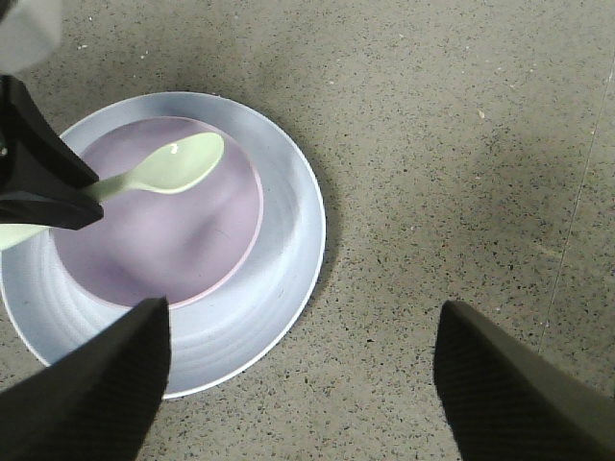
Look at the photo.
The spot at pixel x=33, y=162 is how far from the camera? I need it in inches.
8.7 in

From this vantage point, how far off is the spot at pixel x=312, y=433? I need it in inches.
11.9 in

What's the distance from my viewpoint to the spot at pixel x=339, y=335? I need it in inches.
12.9 in

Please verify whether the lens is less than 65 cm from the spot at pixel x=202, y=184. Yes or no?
yes

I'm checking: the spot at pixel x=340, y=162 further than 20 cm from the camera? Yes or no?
yes

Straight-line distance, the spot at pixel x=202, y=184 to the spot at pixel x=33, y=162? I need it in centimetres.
14.1 cm

